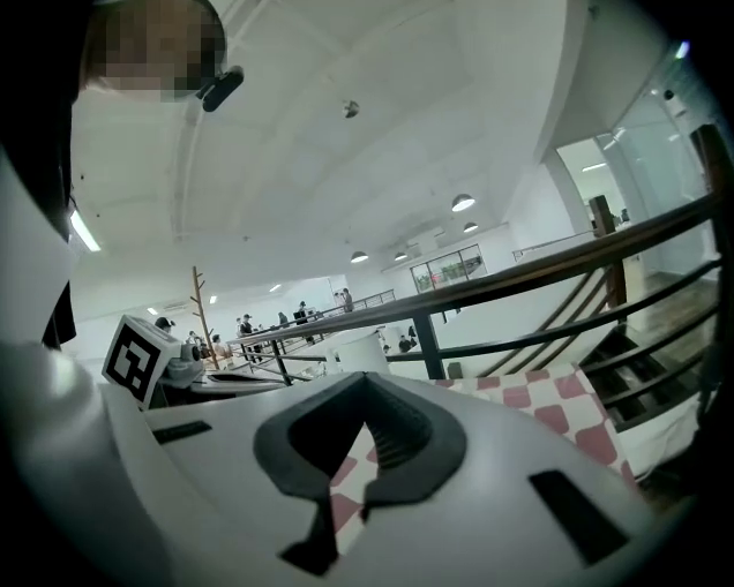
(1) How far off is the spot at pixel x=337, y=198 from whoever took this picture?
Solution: 3.69 m
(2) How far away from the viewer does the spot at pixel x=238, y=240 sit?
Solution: 3.43 m
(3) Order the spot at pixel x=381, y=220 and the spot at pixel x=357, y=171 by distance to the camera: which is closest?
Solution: The spot at pixel x=357, y=171
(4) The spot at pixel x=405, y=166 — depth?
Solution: 3.05 m
